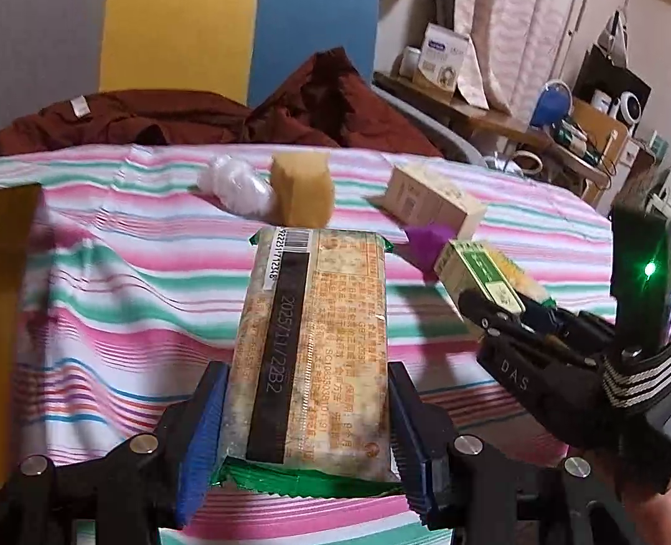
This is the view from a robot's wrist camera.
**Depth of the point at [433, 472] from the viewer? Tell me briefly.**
0.071 m.

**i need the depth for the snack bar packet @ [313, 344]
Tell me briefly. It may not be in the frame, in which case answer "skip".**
0.117 m, roughly.

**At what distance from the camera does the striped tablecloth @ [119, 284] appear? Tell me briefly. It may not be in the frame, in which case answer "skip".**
Roughly 0.207 m from the viewpoint.

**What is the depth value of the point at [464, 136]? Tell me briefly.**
Approximately 1.009 m.

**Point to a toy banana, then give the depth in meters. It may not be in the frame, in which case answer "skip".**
skip

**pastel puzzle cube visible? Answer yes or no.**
No

